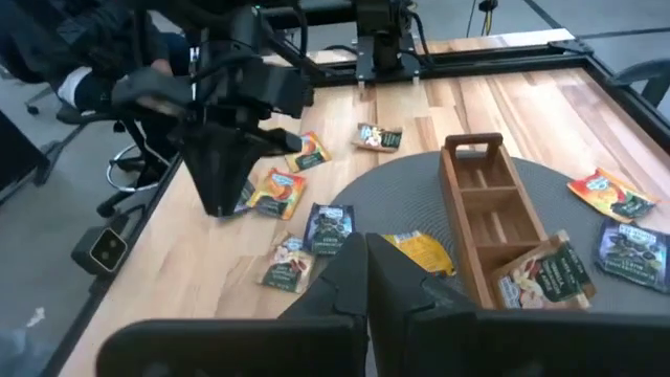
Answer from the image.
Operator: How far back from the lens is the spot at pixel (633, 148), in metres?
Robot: 0.468
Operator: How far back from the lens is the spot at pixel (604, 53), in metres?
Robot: 2.326
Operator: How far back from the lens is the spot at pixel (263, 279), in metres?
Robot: 0.394
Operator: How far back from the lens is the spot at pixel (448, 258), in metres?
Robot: 0.372
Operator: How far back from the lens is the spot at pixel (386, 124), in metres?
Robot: 0.584
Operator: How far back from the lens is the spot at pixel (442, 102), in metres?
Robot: 0.609
